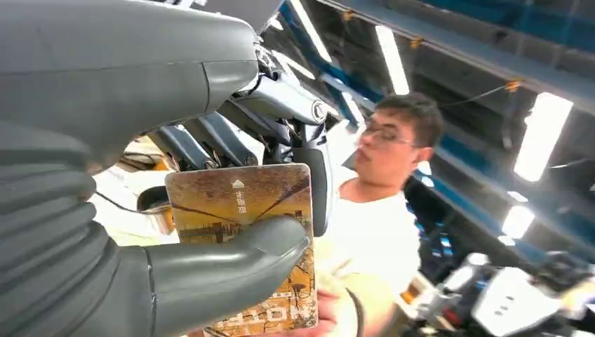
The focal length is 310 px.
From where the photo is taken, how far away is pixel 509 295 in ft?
5.115

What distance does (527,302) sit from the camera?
4.948 ft
